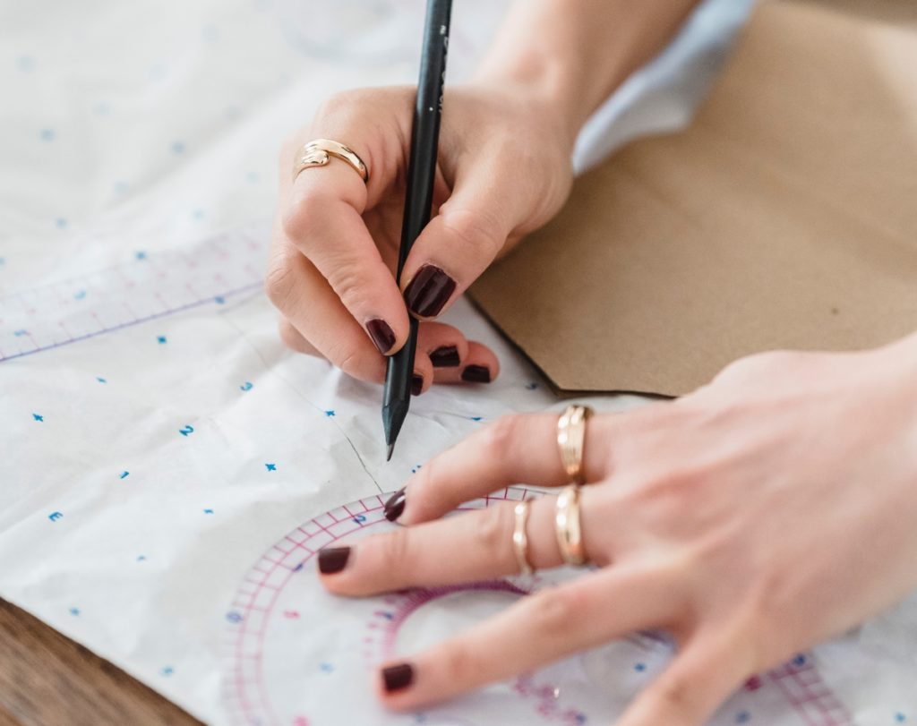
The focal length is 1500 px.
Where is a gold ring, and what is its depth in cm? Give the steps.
Pixel: (569, 525)
Opposite edges: (567, 486), (572, 564)
Apparent size = sqrt((572 - 567)**2 + (564 - 486)**2) = 78 px
True size ~ 1.9 cm
Depth = focal length * true size / apparent size = 1500 * 1.9 / 78 = 36.5 cm
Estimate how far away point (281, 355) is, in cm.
46.7
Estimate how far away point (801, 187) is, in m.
0.528
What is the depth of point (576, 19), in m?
0.543
